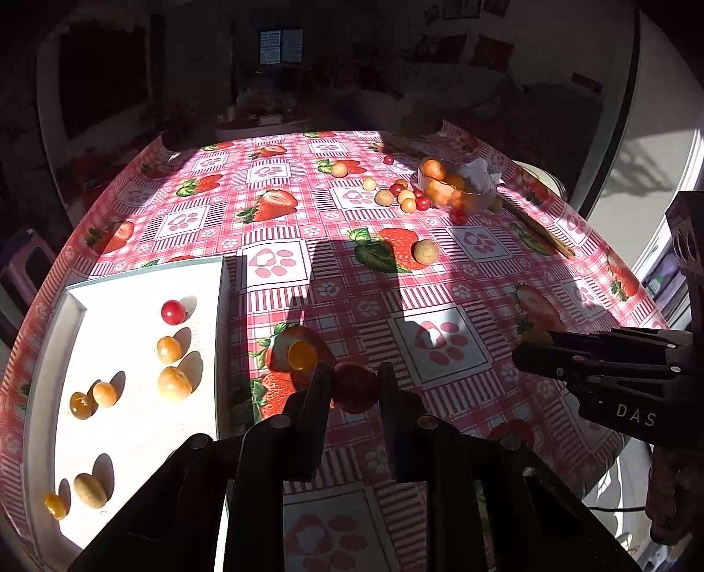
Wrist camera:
For this image, determine the depth of the orange fruit at 302,355.
Answer: approximately 18.0 centimeters
Depth to pixel 169,251, please.
Answer: approximately 26.2 centimeters
how far away is the small red fruit at 355,388 from the camera in this shot
Answer: approximately 10.9 centimeters
